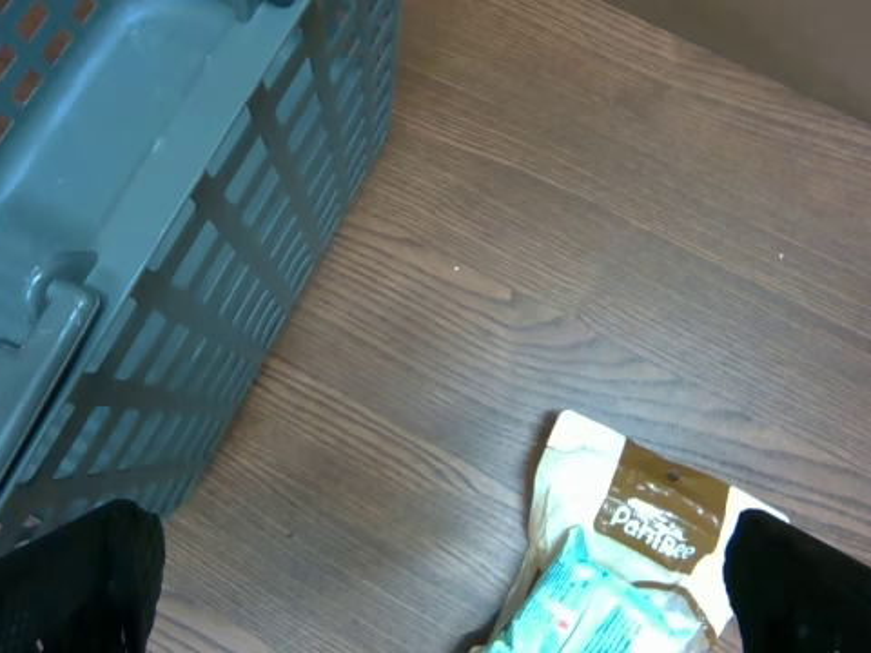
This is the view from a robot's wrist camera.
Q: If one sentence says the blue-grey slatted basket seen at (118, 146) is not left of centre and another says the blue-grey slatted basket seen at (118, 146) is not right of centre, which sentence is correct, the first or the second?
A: The second
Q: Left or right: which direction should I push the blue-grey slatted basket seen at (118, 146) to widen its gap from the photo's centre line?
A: Left
